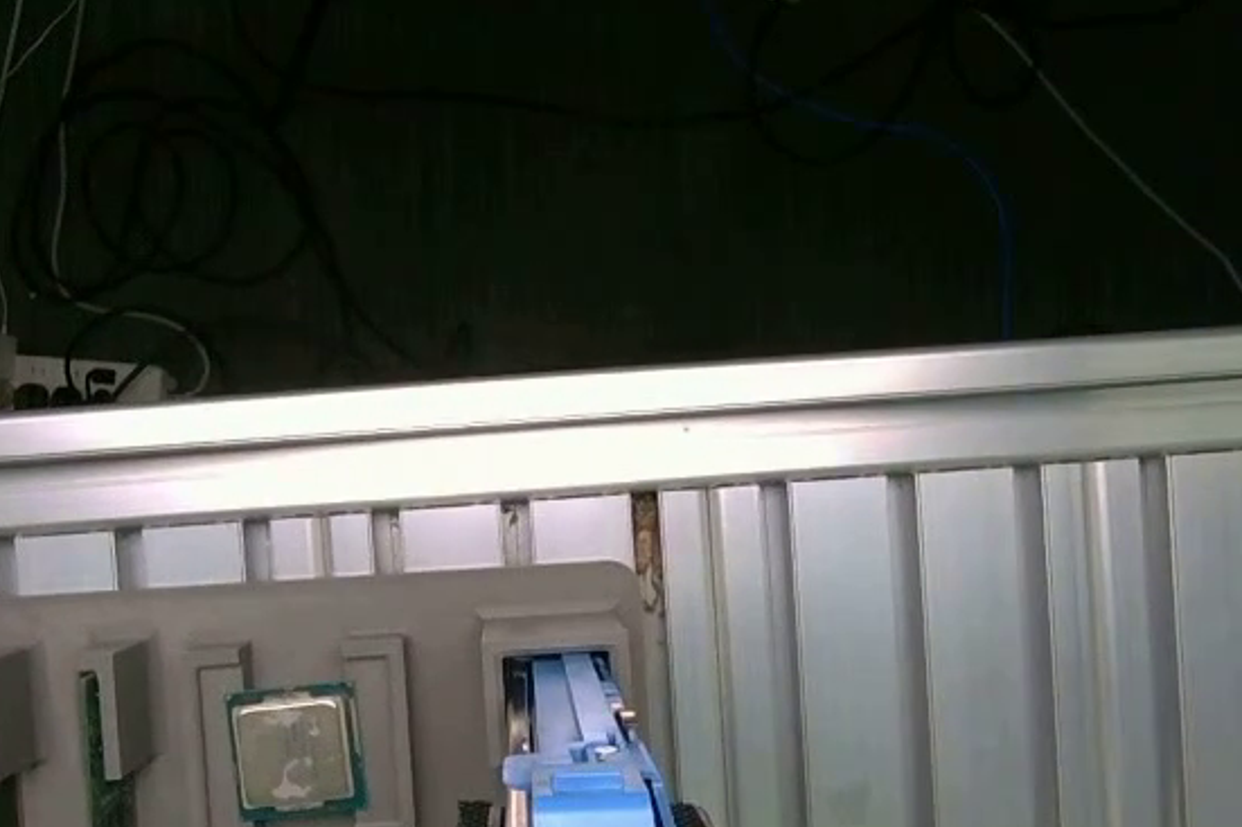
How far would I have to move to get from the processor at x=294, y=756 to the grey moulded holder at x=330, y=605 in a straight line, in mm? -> roughly 44 mm
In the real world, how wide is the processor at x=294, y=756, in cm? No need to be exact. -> Something like 4 cm.
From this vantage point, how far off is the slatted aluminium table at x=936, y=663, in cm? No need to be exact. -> It's 28 cm away.
